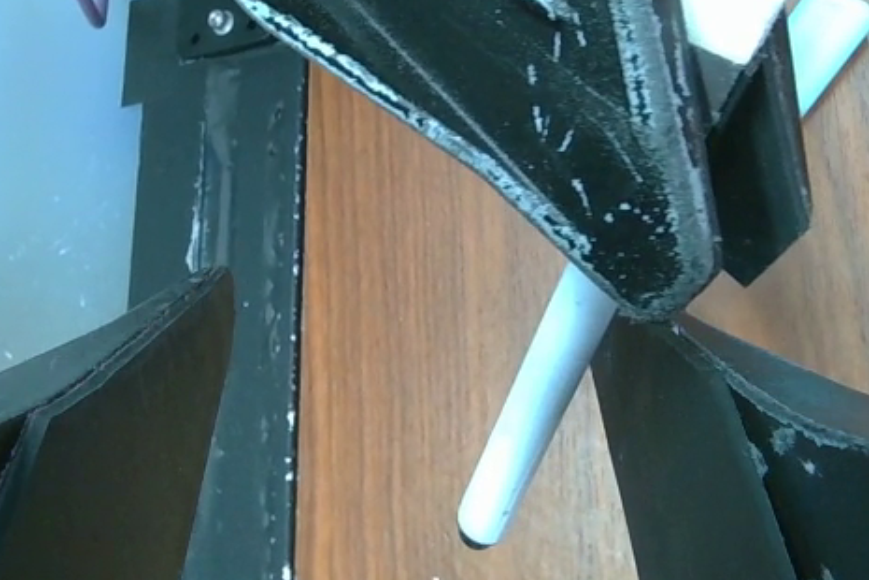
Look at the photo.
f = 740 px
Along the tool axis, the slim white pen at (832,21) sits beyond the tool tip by 11.3 centimeters.
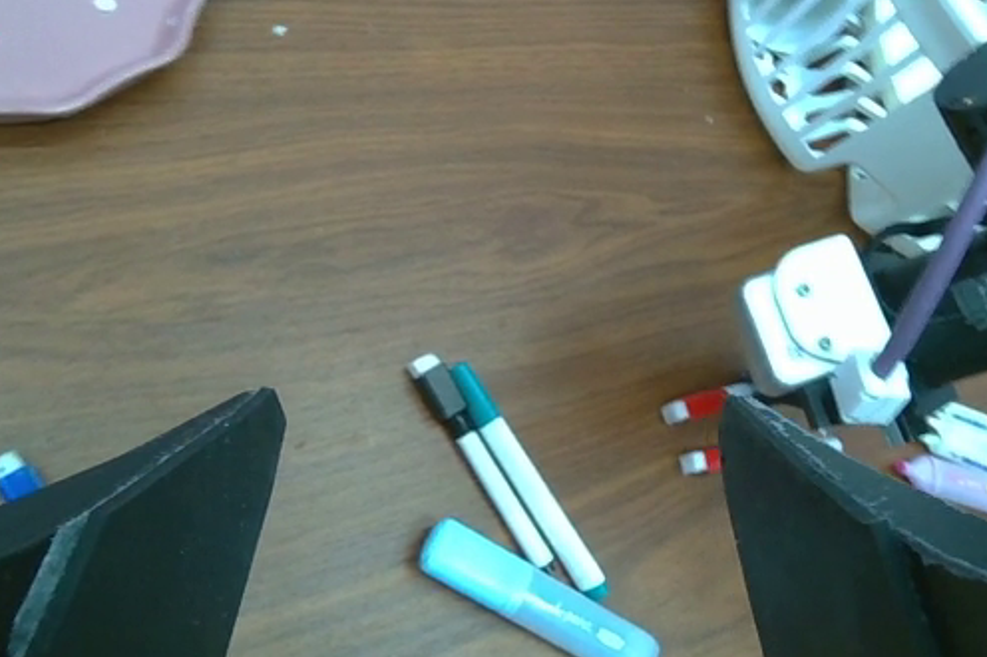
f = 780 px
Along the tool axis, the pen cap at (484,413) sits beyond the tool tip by 10.9 centimeters.
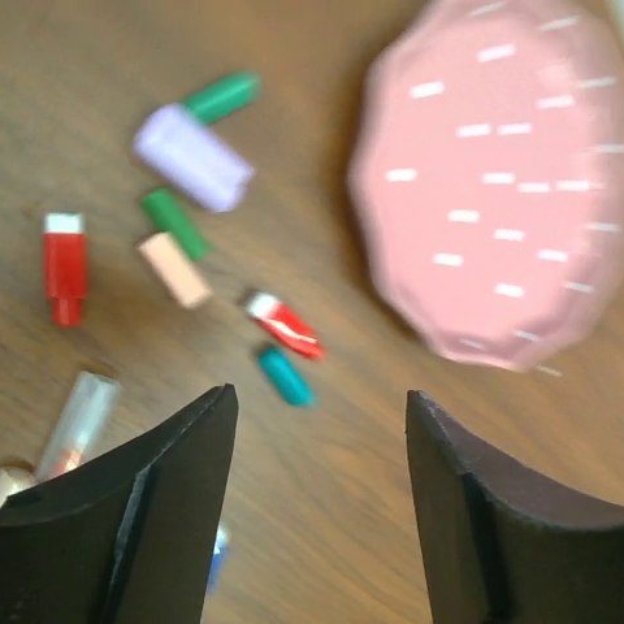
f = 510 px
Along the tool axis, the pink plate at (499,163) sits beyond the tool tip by 16.6 centimeters.
